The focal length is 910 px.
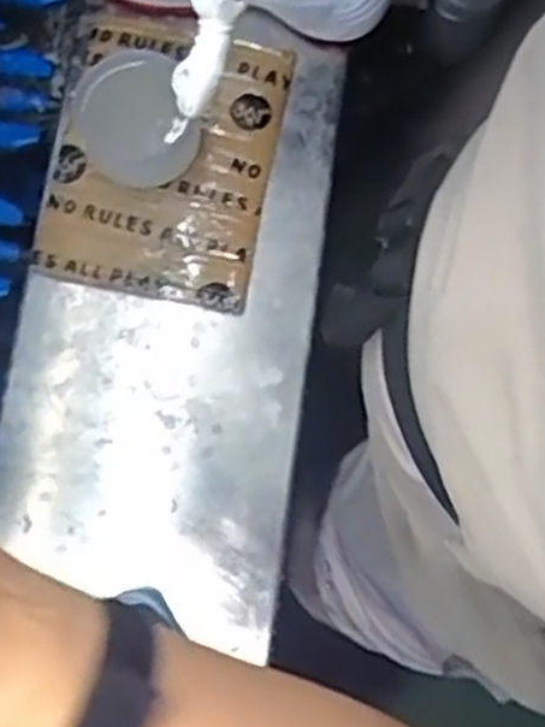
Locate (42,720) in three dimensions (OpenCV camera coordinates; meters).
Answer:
(-0.074, 0.114, 0.296)

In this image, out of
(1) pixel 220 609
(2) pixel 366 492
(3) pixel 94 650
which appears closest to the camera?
(3) pixel 94 650

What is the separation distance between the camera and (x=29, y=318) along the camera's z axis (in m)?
0.749

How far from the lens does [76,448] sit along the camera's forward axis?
73.2 cm

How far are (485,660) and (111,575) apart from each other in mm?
296

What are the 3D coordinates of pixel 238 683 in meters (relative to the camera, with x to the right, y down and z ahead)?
(-0.013, 0.117, 0.343)

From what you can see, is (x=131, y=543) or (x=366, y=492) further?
(x=366, y=492)

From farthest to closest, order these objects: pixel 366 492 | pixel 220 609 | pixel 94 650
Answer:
pixel 366 492, pixel 220 609, pixel 94 650

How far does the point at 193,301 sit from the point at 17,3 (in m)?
0.360

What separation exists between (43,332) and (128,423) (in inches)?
4.15

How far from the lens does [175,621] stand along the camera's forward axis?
2.333 ft

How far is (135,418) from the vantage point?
0.734 m

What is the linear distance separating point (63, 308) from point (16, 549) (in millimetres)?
198

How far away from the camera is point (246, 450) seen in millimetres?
732

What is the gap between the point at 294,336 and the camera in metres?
0.747

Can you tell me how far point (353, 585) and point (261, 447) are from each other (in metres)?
0.152

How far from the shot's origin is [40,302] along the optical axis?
751 millimetres

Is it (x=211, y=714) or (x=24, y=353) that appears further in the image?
(x=24, y=353)

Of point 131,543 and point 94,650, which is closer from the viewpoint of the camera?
point 94,650

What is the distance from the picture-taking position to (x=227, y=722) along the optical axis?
0.324m

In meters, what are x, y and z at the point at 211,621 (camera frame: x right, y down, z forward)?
(-0.049, 0.198, 0.716)

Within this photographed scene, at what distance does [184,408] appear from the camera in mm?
737

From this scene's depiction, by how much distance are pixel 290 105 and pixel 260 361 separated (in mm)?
223
